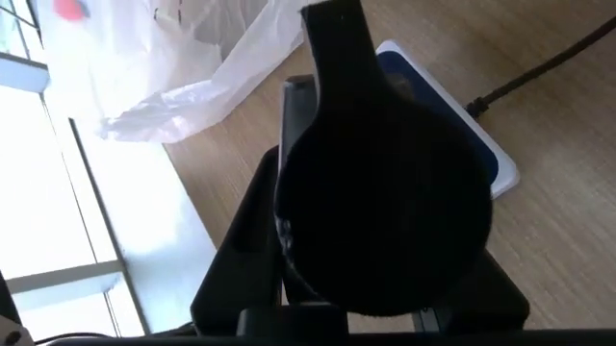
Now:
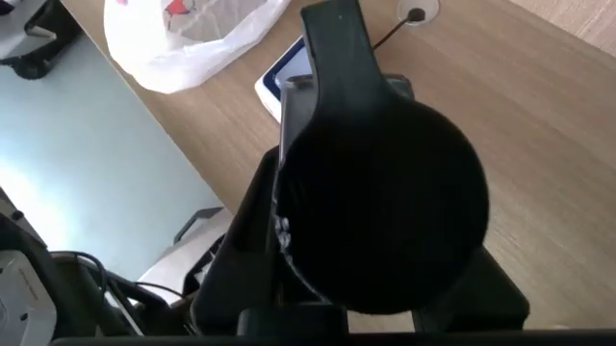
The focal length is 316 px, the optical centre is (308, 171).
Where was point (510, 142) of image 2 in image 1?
out of view
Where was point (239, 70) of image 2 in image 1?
[275, 95]
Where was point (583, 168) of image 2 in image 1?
out of view
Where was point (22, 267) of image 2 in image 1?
out of view
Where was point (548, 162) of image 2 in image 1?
out of view
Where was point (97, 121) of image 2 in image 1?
hidden
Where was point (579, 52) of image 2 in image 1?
out of view
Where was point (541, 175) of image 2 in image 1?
out of view
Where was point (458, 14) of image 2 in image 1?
out of view
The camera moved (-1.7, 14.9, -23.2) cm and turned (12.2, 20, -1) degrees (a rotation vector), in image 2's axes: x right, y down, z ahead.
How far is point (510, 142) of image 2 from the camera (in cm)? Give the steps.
Match in image 1: out of view, so can't triangulate
Estimated depth ~ 37.7 cm
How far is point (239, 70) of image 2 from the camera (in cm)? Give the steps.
Match in image 1: (275, 95)
Lens distortion: small
With the camera's turn undone = (275, 95) rotated by (-12.2, -20, 1) degrees = (158, 159)
Shift in y = 159 - 70 = 89 px
Pixels from centre = 159 - 171 = -12 px
Depth = (focal length * move down - pixels from centre * move ahead) / shift = (316 * 14.9 - (-12) * (-23.2)) / 89 = (4708.4 - 278.4) / 89 = 4430 / 89 = 49.8 cm
